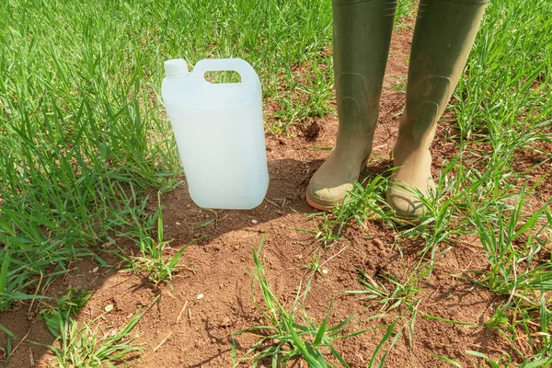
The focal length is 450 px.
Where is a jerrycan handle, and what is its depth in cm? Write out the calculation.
Pixel: (227, 66)
Endpoints: (193, 67), (258, 76)
Span in pixels = √((258 − 193)² + (76 − 67)²) = 66 px
Real span ≈ 11.7 cm
Depth = focal length × real span ÷ span in pixels = 450 × 11.7 ÷ 66 = 79.8 cm
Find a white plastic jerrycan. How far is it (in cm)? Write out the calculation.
Pixel: (218, 132)
Endpoints: (198, 63), (240, 208)
Span in pixels = √((240 − 198)² + (208 − 63)²) = 151 px
Real span ≈ 28.7 cm
Depth = focal length × real span ÷ span in pixels = 450 × 28.7 ÷ 151 = 85.5 cm
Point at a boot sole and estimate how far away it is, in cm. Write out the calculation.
Pixel: (327, 206)
Endpoints: (311, 206), (368, 157)
Span in pixels = √((368 − 311)² + (206 − 157)²) = 75 px
Real span ≈ 15.6 cm
Depth = focal length × real span ÷ span in pixels = 450 × 15.6 ÷ 75 = 93.6 cm
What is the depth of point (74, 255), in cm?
84.0
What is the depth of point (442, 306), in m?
0.774
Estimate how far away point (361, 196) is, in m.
0.907
